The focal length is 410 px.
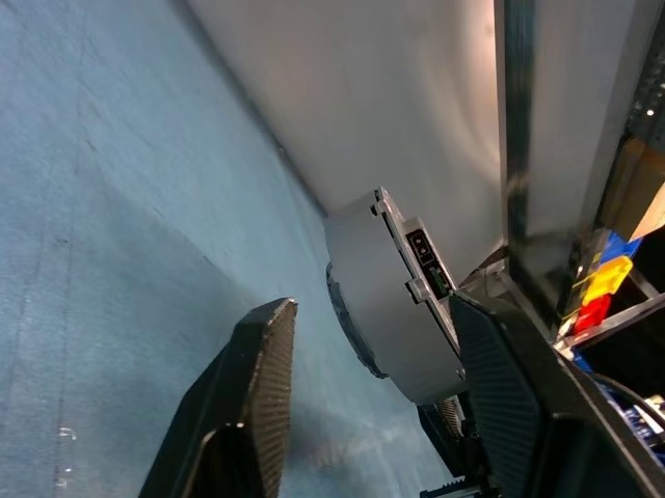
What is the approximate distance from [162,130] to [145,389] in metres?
0.183

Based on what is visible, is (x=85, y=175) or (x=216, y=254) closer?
(x=85, y=175)

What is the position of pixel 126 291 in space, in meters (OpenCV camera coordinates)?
(-0.074, 0.012, 0.144)

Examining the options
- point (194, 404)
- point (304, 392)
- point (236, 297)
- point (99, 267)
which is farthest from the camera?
point (304, 392)

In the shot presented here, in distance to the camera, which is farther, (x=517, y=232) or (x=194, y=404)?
(x=517, y=232)

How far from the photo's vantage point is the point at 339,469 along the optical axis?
255 millimetres

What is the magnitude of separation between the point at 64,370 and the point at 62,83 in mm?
134

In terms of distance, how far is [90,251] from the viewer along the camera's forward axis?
0.136 metres

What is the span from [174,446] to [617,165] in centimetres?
68.5

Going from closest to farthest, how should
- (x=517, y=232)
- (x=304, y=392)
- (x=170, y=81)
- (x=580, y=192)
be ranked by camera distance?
(x=304, y=392) < (x=170, y=81) < (x=580, y=192) < (x=517, y=232)

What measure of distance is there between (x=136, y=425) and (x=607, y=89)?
25.45 inches

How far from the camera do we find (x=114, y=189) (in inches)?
6.67

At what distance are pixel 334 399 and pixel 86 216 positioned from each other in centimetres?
23.4

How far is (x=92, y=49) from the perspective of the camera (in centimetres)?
21.5

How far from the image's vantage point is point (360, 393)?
414 mm

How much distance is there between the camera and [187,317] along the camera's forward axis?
0.174 m

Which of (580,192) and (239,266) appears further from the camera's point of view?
(580,192)

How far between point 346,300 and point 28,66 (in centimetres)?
15.3

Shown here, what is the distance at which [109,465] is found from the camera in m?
0.103

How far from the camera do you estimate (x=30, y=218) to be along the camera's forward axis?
11.8cm

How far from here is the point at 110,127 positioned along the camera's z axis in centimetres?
19.3

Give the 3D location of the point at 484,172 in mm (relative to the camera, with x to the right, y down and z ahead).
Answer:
(336, -185, 888)

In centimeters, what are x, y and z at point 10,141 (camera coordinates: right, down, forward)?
(-10.2, -3.7, 12.6)
